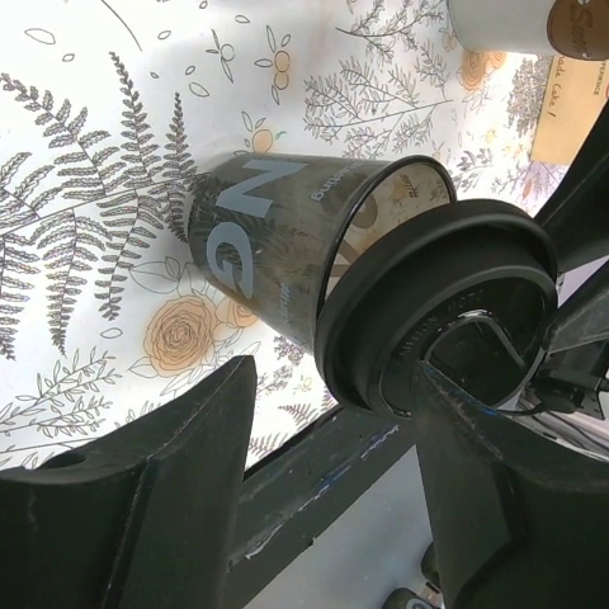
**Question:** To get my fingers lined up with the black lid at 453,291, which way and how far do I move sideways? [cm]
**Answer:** 3.3 cm right, more or less.

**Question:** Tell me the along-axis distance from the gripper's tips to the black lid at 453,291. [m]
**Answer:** Around 0.007 m forward.

